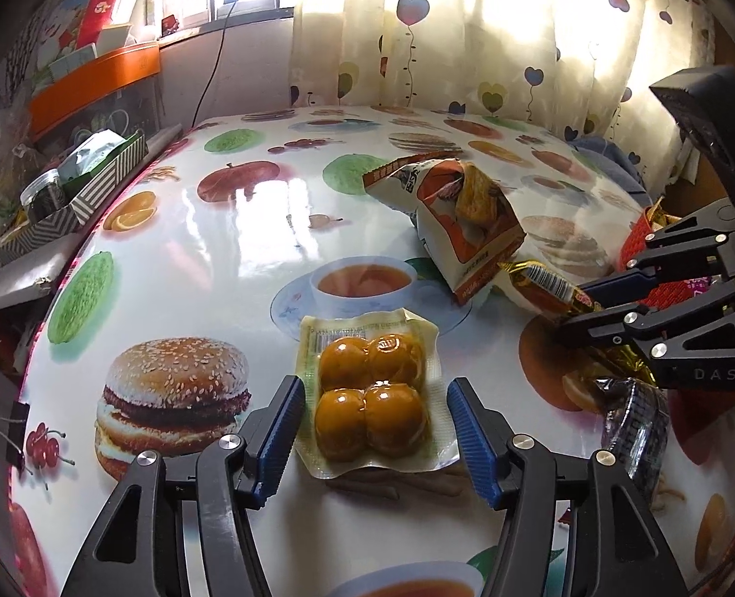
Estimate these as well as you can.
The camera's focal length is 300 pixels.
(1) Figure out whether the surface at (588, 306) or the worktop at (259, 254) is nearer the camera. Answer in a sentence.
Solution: The closer one is the surface at (588, 306).
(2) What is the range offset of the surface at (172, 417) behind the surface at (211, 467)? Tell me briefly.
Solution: Something like 5 centimetres.
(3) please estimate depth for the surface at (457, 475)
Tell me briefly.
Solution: Roughly 10 centimetres.
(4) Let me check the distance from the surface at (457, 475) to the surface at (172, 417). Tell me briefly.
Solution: About 13 centimetres, straight-line.
